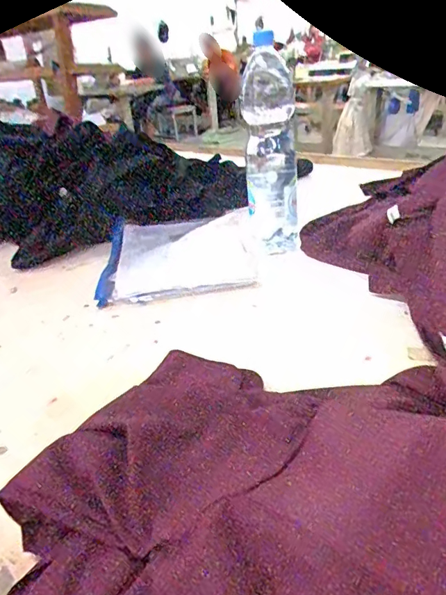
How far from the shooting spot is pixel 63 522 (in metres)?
0.350

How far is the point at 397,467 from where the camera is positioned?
1.197ft

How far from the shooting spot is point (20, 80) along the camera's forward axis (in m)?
2.388

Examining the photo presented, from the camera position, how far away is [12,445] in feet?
1.572

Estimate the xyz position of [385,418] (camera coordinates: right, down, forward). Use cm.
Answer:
(13.7, 10.1, 40.1)

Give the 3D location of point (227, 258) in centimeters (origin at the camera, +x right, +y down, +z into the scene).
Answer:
(0.7, -6.4, 79.1)

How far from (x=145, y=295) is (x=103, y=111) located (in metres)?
1.677

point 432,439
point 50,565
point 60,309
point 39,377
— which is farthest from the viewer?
point 60,309

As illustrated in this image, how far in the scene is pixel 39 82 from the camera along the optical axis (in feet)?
7.800

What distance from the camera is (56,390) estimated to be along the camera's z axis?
0.544 m

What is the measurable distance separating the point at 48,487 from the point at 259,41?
66.2 cm

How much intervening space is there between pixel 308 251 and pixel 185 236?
222 mm

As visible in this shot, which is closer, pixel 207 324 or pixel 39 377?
pixel 39 377

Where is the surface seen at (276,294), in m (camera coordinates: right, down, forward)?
(0.077, -0.004, 0.687)

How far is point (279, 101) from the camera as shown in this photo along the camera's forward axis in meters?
0.730

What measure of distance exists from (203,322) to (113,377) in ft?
0.485

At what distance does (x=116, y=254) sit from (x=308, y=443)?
0.550 meters

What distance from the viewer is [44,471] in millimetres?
364

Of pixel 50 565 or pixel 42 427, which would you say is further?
pixel 42 427

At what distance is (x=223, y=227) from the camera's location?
2.978 feet

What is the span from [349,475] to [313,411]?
0.228 ft

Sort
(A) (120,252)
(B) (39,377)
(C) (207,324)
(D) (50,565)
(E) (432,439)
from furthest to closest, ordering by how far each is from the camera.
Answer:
(A) (120,252) → (C) (207,324) → (B) (39,377) → (E) (432,439) → (D) (50,565)

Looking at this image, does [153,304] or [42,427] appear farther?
[153,304]
